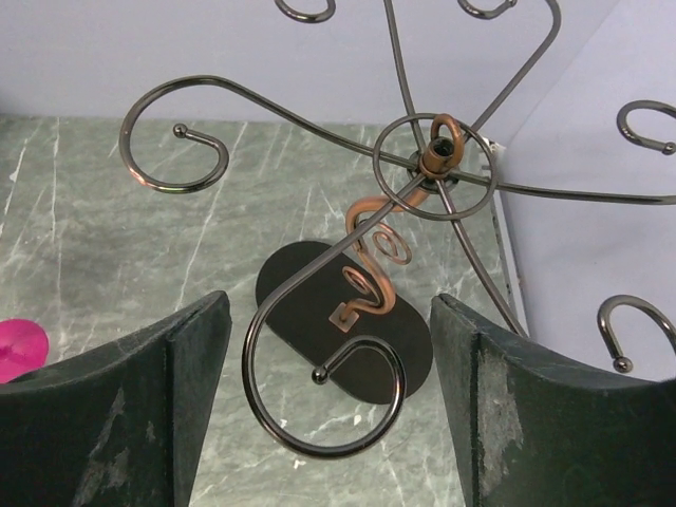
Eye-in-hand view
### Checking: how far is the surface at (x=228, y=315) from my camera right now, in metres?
about 0.15 metres

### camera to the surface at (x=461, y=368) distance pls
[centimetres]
about 11 centimetres

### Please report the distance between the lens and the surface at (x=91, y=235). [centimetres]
about 48 centimetres

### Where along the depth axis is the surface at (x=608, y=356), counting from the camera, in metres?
about 0.41 metres

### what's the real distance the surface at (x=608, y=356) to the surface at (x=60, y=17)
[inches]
about 25 inches

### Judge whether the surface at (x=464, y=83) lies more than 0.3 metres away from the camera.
yes

